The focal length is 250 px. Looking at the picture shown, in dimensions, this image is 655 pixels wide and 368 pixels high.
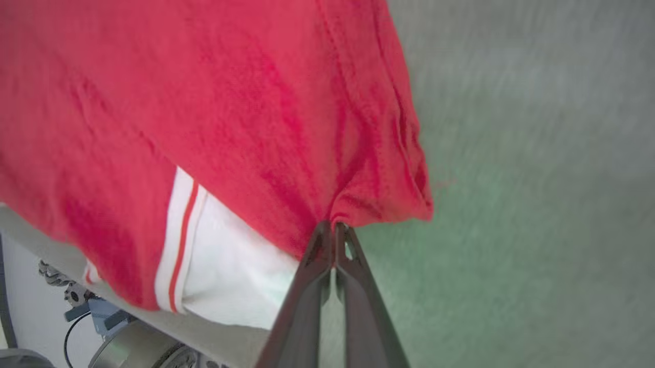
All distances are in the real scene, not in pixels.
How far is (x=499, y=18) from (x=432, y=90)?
0.04 meters

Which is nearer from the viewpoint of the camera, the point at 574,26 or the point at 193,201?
the point at 574,26

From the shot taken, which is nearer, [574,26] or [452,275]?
[574,26]

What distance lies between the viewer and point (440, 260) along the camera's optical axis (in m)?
0.14

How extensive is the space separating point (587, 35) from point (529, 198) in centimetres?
7.4

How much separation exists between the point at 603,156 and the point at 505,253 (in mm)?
63

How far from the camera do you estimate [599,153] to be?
10.9cm

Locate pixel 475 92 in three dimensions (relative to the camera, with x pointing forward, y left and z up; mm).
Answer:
(114, -69, 41)

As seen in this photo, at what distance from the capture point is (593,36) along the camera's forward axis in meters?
0.10

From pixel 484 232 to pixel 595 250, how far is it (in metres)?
0.05

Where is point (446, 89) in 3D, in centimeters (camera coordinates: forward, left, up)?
(11.6, -5.6, 4.3)

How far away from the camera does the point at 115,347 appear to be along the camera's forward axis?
37.1 cm

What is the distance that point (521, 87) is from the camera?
110 millimetres

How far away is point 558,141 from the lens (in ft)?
0.37

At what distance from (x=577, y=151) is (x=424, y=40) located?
0.09 m

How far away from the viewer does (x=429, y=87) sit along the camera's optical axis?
4.62 inches

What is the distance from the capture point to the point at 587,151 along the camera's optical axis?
11.0 centimetres

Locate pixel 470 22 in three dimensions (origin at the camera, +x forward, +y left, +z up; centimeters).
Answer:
(10.8, -6.4, 7.0)

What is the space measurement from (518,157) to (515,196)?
0.76 inches

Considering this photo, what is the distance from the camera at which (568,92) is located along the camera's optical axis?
106mm
